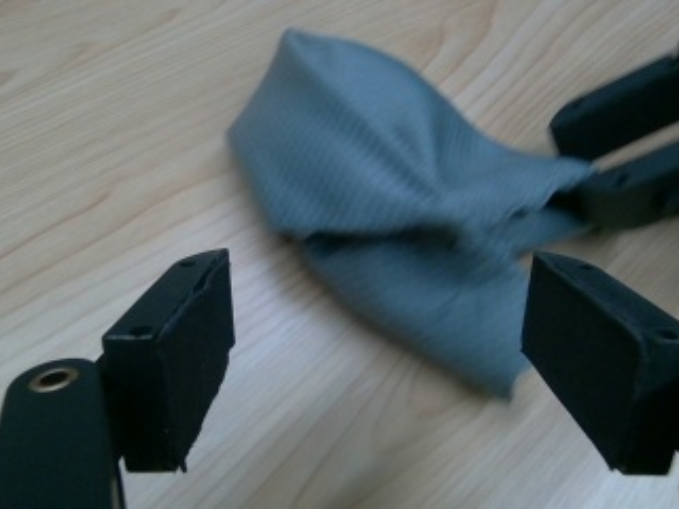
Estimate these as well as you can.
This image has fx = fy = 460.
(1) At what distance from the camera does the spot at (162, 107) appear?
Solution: I'd say 19.8 cm.
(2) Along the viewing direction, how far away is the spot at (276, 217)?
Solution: The spot at (276, 217) sits about 14.5 cm away.
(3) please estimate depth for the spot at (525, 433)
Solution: Its depth is about 12.9 cm.
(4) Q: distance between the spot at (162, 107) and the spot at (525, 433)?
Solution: 18.6 cm
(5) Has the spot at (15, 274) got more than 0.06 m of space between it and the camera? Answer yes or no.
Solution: Yes
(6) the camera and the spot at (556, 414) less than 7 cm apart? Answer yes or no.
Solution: No
